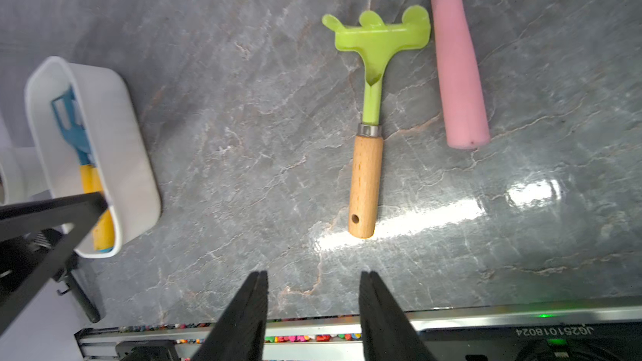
Input: my fingertips and the wooden handle at (x=368, y=146): how far apart? I need it in millimeters.
Output: 124mm.
